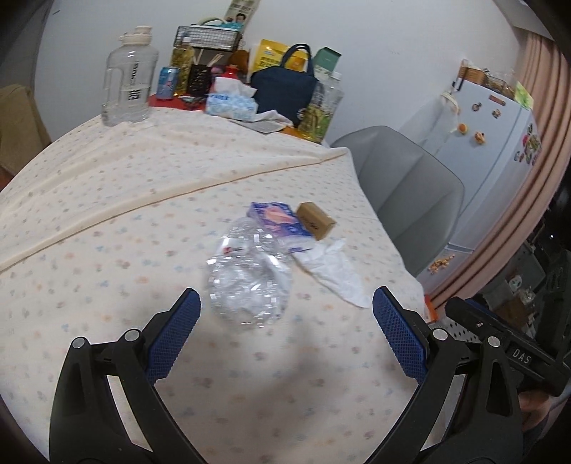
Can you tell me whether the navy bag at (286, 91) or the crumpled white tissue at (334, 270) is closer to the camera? The crumpled white tissue, by the look of it.
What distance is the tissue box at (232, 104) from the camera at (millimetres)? 501 millimetres from the camera.
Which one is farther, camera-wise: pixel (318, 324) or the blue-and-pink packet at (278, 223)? Looks like the blue-and-pink packet at (278, 223).
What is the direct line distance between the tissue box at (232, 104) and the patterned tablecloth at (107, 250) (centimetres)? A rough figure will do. ~49 centimetres
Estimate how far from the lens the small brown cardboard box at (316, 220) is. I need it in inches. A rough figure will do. The depth is 10 inches.
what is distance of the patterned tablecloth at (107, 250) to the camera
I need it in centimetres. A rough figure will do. I'd estimate 16 centimetres.
